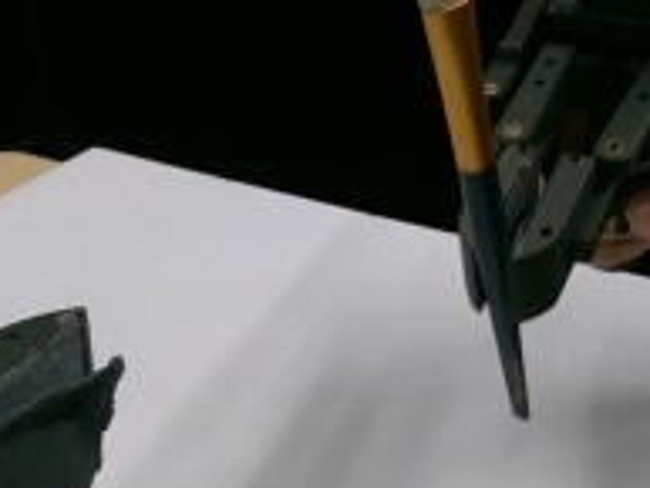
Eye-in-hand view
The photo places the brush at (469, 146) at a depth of 13.8 cm.
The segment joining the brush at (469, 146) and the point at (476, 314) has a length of 33.1 cm.
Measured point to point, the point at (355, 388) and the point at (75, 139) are 140.4 cm apart.
